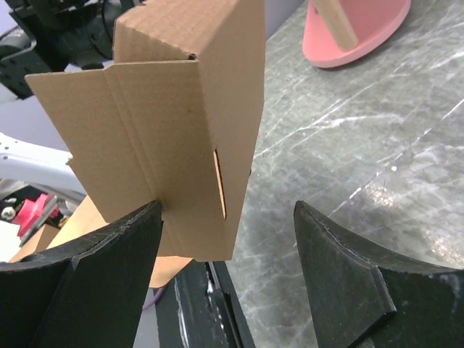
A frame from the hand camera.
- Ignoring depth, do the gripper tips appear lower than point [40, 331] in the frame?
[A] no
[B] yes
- A
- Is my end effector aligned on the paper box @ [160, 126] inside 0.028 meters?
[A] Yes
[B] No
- B
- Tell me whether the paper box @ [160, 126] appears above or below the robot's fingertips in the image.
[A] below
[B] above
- B
